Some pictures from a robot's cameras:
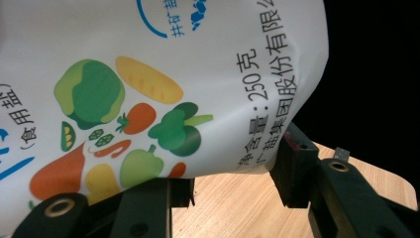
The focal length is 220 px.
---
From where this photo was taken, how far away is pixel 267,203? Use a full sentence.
In camera coordinates, pixel 267,203 has a depth of 24.5 centimetres.
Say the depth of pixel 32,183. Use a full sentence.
From the look of it, pixel 32,183 is 6.0 centimetres from the camera.
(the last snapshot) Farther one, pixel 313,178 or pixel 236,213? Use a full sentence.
Of pixel 313,178 and pixel 236,213, the one farther from the camera is pixel 236,213.
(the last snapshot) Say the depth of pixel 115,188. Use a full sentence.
Measured from the camera, pixel 115,188 is 6.3 centimetres away.
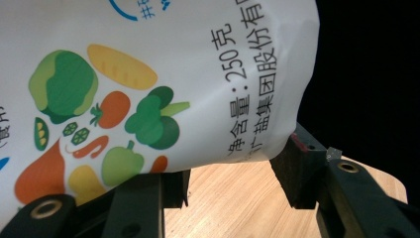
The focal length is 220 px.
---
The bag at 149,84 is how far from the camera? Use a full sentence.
The depth of the bag at 149,84 is 5.7 centimetres.
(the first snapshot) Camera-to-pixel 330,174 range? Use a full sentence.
Pixel 330,174 appears at a camera distance of 6.7 centimetres.
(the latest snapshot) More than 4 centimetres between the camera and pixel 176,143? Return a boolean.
true
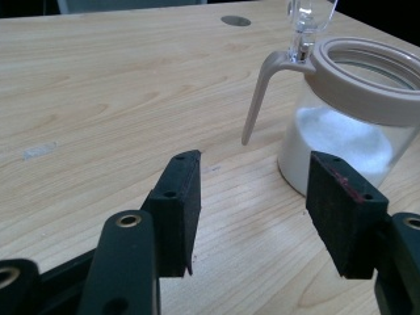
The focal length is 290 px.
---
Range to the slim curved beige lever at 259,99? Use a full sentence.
From the look of it, the slim curved beige lever at 259,99 is 18.3 centimetres from the camera.
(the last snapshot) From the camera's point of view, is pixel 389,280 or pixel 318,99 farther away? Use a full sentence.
Comparing pixel 389,280 and pixel 318,99, the more distant object is pixel 318,99.
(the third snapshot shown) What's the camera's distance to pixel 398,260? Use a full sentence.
Pixel 398,260 is at a depth of 5.9 centimetres.
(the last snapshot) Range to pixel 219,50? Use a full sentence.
In camera coordinates, pixel 219,50 has a depth of 37.1 centimetres.
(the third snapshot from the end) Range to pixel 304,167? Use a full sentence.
The camera's distance to pixel 304,167 comes out to 7.4 centimetres.
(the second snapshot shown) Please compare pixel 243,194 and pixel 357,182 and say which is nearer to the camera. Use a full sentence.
Weighing pixel 243,194 against pixel 357,182 for camera distance, the nearer is pixel 357,182.
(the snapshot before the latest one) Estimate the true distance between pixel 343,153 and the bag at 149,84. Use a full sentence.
The 3D distance between pixel 343,153 and the bag at 149,84 comes to 39.8 centimetres.
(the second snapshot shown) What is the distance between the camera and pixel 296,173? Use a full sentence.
The distance between the lens and pixel 296,173 is 7.5 centimetres.
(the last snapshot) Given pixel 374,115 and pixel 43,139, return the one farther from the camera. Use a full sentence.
Of the pair pixel 374,115 and pixel 43,139, the one farther out is pixel 43,139.
